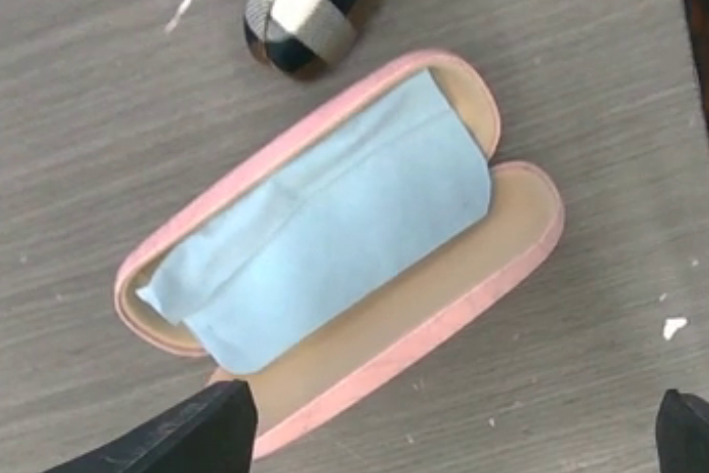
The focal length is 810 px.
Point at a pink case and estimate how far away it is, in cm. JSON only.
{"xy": [384, 334], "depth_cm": 29.0}
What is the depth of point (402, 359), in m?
0.283
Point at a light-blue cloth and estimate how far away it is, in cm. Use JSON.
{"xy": [392, 185], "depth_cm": 31.5}
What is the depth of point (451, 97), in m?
0.301
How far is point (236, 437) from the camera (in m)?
0.141
